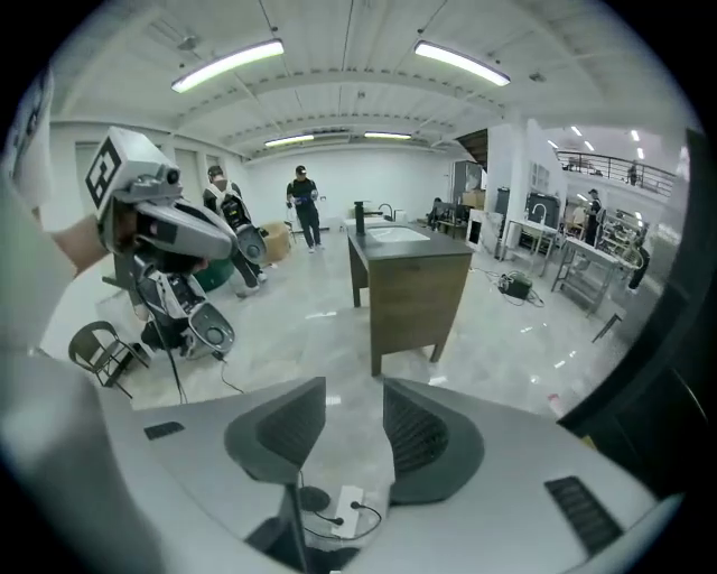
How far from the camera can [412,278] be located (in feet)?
2.274

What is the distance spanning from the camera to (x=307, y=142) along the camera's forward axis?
321.6 cm

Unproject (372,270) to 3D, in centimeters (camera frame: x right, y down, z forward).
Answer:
(5.3, -9.9, 64.3)

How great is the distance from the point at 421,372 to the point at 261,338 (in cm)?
133.0

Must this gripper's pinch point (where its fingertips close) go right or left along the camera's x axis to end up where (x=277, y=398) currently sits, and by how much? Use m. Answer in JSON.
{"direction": "left", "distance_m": 0.033}

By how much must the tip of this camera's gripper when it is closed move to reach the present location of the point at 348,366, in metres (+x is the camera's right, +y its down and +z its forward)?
(-0.058, 0.421, 1.009)

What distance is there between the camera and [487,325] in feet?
4.269

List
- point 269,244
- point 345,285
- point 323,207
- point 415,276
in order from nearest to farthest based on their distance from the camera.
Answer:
point 415,276, point 345,285, point 269,244, point 323,207

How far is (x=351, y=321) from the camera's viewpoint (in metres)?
1.511

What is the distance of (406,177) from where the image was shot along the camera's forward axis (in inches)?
159.27

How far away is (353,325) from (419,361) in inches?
24.50

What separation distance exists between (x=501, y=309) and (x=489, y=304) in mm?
143

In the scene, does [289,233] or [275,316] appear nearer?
[275,316]

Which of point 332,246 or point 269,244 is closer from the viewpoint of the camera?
point 269,244

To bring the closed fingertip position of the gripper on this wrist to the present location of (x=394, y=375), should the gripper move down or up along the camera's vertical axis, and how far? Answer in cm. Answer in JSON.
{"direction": "down", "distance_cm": 44.9}

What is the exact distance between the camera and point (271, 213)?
4.095m

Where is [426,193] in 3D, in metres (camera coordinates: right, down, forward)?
(1.948, -2.975, 4.267)

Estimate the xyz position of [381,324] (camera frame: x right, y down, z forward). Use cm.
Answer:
(11.0, 13.4, 80.7)

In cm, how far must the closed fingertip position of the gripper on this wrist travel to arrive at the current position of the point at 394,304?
66.7

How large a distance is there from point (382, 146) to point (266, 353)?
510.0 centimetres

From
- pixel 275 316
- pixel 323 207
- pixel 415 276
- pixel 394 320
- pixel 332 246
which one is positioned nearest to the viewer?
pixel 415 276

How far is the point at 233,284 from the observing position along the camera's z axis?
2306 mm

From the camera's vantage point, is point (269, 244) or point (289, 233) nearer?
point (269, 244)

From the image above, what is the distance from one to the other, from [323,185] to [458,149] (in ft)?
13.068

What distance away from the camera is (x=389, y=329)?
83.2 centimetres

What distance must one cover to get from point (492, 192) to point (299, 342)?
14.203 feet

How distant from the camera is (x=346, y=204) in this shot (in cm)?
429.2
